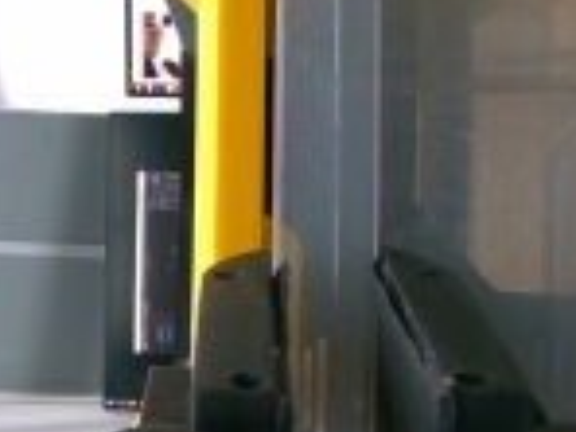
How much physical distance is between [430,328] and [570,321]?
0.030 m

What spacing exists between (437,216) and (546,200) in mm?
13

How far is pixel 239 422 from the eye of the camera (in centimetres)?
7.6

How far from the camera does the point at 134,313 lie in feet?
5.419

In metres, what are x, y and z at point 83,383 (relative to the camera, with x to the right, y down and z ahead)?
(-0.462, 0.378, 1.859)

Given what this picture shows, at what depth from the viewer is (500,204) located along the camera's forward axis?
105mm

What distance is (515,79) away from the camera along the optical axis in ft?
0.339

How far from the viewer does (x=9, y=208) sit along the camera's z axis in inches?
75.35

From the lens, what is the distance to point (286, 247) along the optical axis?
9.1 cm

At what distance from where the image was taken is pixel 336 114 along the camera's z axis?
0.092 meters

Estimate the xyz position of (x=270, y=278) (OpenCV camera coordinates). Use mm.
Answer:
(-2, 7, 93)

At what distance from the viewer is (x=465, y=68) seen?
0.103 meters

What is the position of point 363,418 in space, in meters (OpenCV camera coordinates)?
(0.008, 0.022, 0.090)

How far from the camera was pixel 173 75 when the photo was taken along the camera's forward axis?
1.709 m
